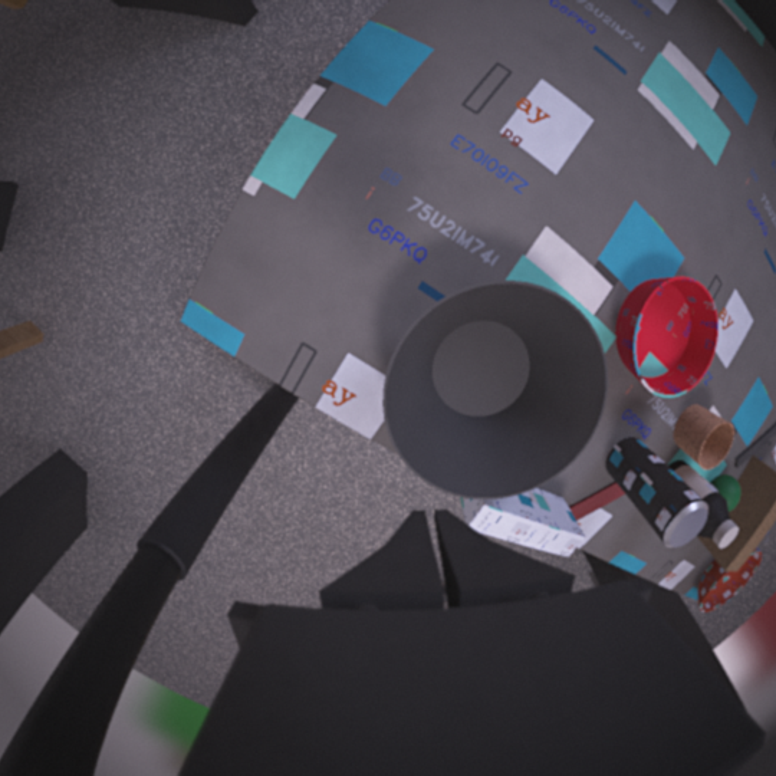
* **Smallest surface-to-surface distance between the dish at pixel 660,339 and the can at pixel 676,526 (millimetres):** 62 millimetres
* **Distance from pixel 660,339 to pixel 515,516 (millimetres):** 234 millimetres
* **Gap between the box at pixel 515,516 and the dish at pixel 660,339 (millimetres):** 154 millimetres
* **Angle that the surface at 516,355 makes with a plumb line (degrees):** 90°
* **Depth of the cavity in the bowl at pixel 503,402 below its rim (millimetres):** 76 millimetres
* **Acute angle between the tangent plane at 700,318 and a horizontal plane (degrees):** 81°
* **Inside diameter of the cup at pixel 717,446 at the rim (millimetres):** 58 millimetres
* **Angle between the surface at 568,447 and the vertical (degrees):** 26°
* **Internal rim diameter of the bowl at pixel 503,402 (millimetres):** 167 millimetres
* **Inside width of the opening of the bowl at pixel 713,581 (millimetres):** 156 millimetres
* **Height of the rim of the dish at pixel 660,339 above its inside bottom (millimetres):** 38 millimetres
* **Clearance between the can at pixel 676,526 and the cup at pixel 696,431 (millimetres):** 49 millimetres
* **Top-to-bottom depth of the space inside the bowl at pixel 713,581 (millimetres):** 52 millimetres
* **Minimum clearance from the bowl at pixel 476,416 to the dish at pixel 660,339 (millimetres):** 60 millimetres
